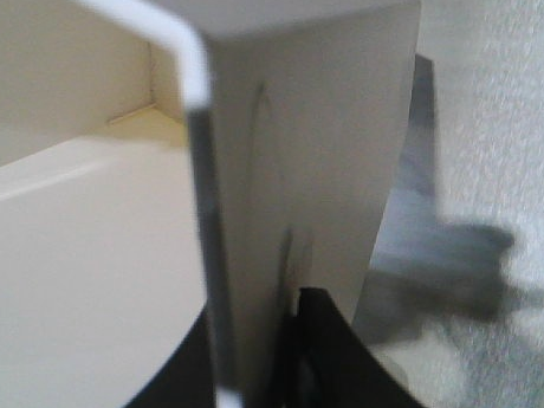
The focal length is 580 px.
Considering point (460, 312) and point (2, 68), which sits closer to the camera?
point (2, 68)

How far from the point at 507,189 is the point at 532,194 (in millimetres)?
26

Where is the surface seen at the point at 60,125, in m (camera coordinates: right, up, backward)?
(-0.165, 0.061, -0.457)

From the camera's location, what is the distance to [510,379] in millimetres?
652

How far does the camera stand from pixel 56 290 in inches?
12.81

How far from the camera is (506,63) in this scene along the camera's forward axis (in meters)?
0.65

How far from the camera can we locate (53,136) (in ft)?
1.50

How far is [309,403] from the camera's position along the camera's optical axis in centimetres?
9.8

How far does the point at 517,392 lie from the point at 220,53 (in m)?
0.68

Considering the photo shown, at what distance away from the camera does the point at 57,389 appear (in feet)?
0.85

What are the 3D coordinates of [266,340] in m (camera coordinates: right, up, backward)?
(-0.001, -0.021, -0.093)

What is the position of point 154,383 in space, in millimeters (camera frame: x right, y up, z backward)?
(-17, -25, -84)

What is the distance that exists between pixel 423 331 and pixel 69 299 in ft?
1.55

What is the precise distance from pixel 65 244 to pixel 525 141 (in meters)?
0.50

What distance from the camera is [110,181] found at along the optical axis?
0.46 m

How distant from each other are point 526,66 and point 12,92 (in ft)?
1.72

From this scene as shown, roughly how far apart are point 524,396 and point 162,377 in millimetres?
653

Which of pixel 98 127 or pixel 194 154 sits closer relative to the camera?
pixel 194 154

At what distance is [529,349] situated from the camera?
65.3 centimetres

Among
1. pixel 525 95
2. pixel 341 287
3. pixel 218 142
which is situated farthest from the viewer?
pixel 525 95

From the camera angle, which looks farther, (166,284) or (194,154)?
(166,284)

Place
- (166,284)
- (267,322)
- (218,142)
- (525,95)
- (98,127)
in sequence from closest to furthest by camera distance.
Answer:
1. (218,142)
2. (267,322)
3. (166,284)
4. (98,127)
5. (525,95)

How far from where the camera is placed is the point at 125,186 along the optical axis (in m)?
0.46
